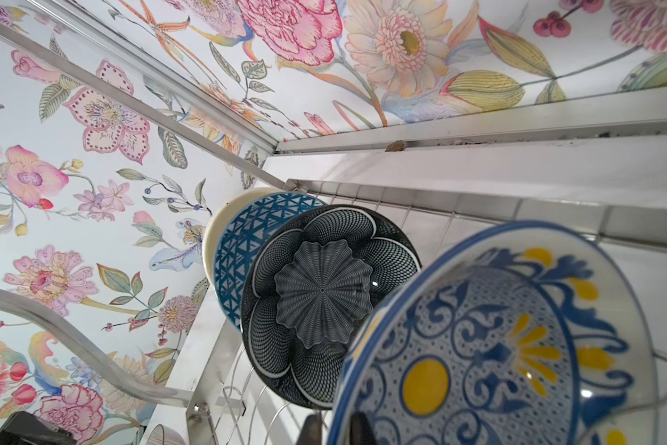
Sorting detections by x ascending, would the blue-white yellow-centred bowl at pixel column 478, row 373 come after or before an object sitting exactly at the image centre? after
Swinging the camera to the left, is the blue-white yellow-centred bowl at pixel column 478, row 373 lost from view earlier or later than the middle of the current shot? earlier
